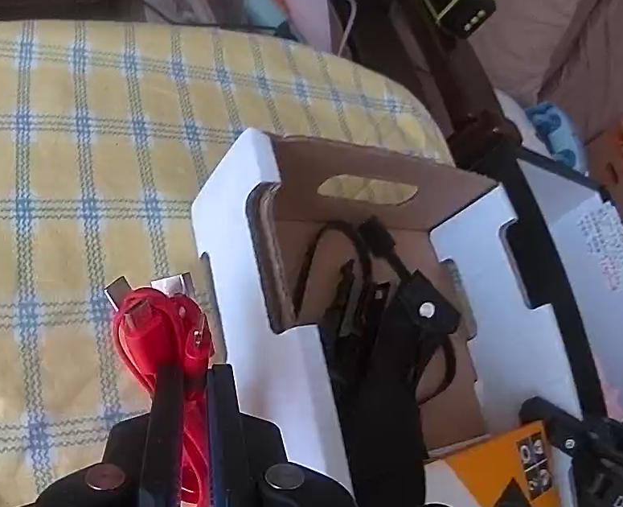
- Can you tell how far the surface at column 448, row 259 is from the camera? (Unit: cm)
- About 31.3 cm.
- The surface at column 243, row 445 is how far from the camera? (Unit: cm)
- About 8.5 cm.
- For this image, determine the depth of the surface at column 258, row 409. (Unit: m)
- About 0.164 m.
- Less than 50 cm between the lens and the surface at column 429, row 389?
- Yes.
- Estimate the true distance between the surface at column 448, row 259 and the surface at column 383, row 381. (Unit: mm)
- About 118 mm.
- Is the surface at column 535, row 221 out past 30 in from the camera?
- No.
